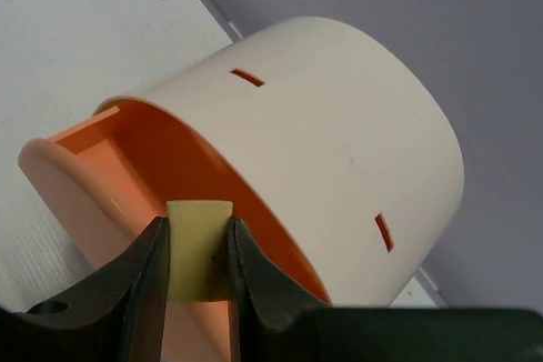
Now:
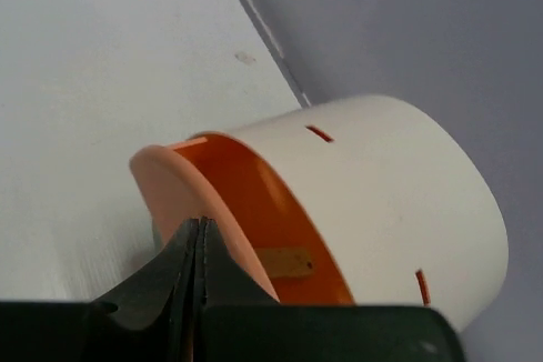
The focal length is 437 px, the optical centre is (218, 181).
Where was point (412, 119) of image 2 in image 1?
[348, 40]
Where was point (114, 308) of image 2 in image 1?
on the gripper
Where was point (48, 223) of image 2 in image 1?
out of view
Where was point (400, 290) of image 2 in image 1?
[361, 242]
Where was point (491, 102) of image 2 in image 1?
[426, 4]
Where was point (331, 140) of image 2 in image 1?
[262, 83]
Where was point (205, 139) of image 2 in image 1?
[117, 108]
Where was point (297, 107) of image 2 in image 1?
[226, 41]
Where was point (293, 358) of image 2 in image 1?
on the gripper
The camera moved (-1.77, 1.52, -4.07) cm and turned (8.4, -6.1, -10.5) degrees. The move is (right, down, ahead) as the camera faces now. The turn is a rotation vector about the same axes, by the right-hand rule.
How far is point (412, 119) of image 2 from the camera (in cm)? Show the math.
Same point in image 1: (348, 40)
Lens distortion: small
With the camera's turn undone = (348, 40) rotated by (-8.4, 6.1, 10.5) degrees = (413, 134)
Parallax in y = 134 - 119 = 15 px
Pixels from centre = 134 - 181 = -47 px
Depth = (focal length * move down - pixels from centre * move ahead) / parallax = (437 * 1.52 - (-47) * (-4.07)) / 15 = (664.24 - 191.29) / 15 = 472.95 / 15 = 31.5 cm
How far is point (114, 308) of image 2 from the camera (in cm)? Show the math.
Same point in image 1: it moves with the camera, so can't triangulate
Depth ≈ 7.4 cm
